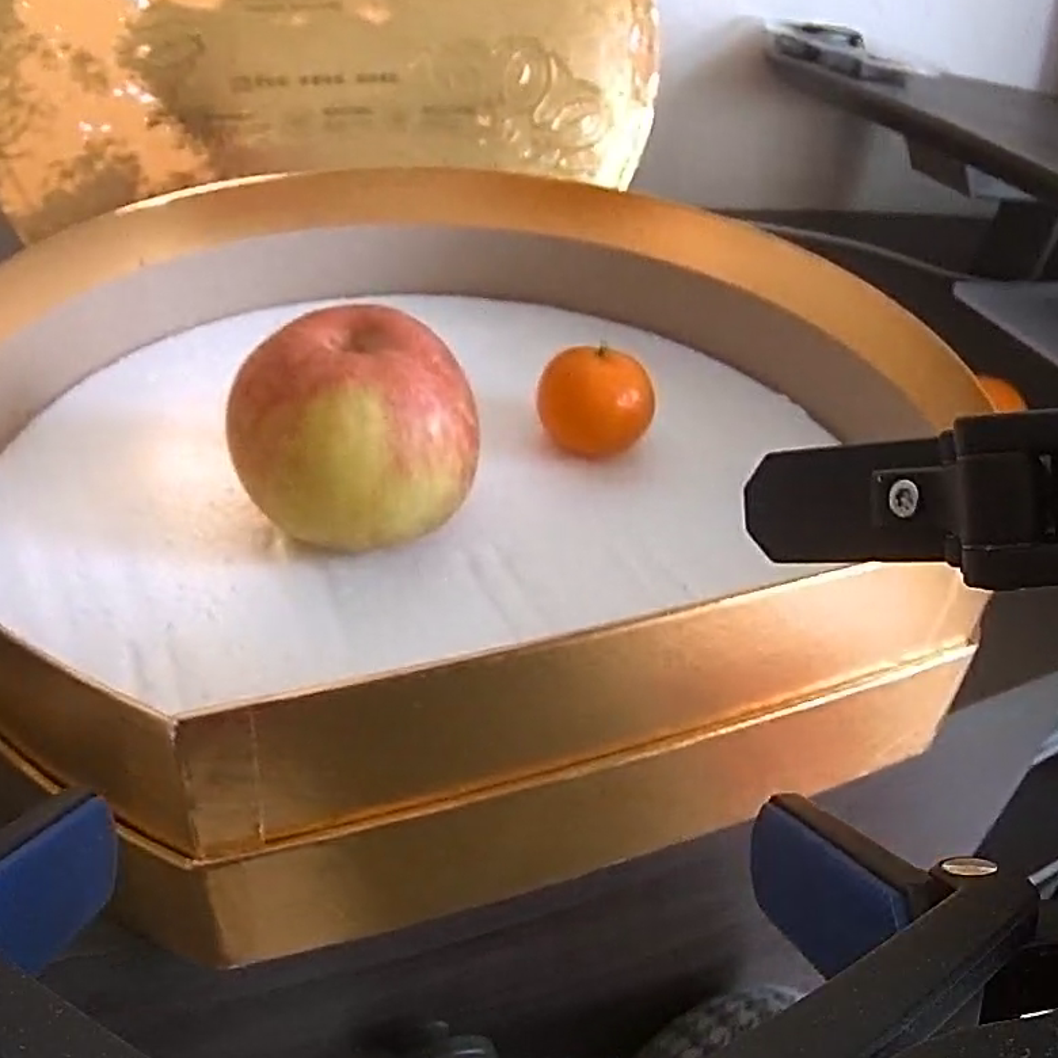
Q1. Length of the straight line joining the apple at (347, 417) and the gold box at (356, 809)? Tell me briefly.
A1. About 124 mm.

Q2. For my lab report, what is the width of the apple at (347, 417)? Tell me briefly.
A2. Around 76 mm across.

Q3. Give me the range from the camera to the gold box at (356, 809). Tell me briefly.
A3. Approximately 207 mm.

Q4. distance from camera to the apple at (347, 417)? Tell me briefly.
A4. Looks like 288 mm.

